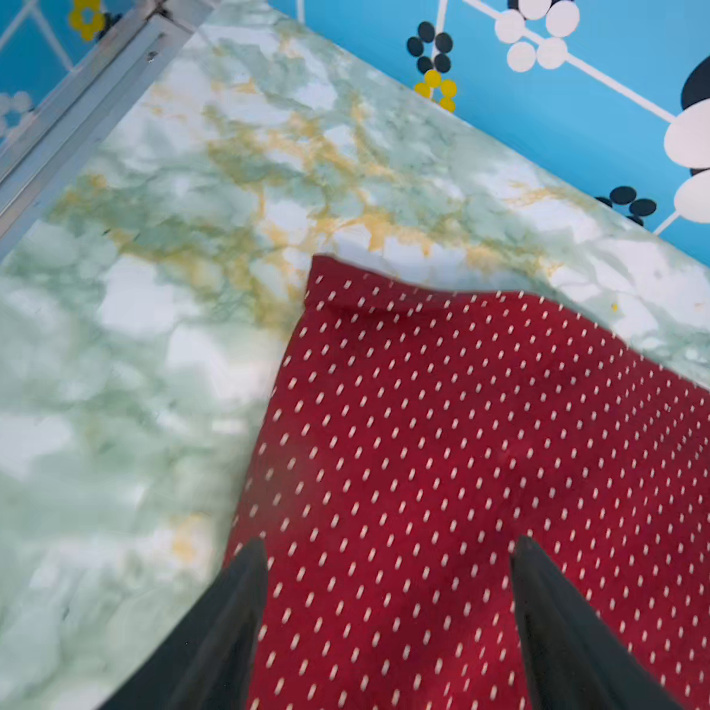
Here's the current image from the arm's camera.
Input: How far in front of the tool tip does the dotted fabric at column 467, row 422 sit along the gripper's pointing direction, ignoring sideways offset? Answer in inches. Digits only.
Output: 5.8
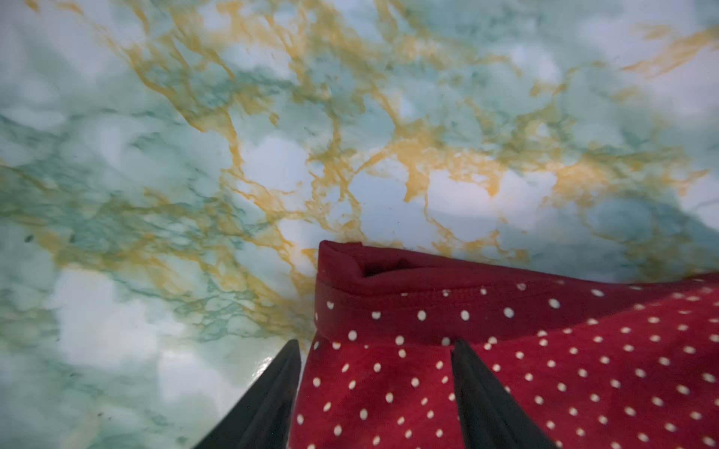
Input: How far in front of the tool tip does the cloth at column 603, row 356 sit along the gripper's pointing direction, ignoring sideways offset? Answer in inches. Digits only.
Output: 0.8
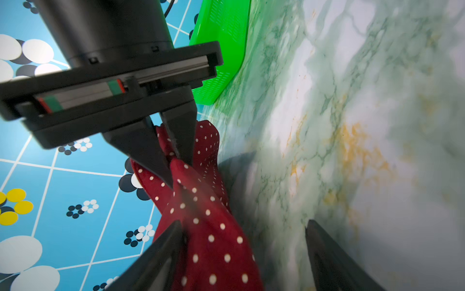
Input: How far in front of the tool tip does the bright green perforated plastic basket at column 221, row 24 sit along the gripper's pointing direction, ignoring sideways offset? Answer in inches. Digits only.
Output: 11.1
